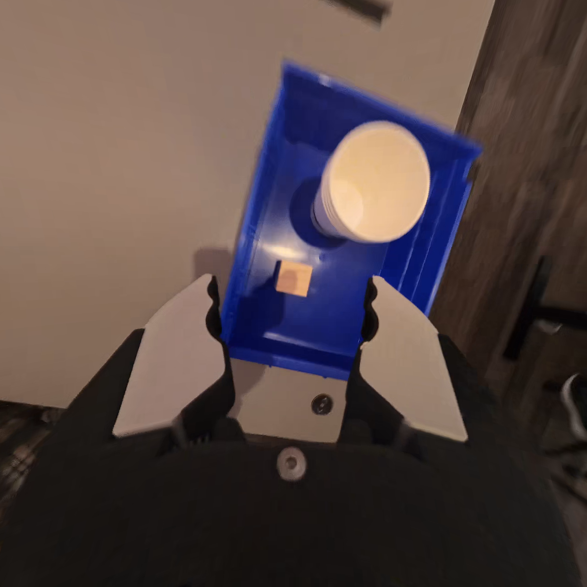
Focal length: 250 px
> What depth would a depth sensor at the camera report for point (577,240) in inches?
50.7 inches from the camera.
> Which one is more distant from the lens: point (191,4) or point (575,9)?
It's point (575,9).
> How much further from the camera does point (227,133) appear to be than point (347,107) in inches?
2.5 inches farther.
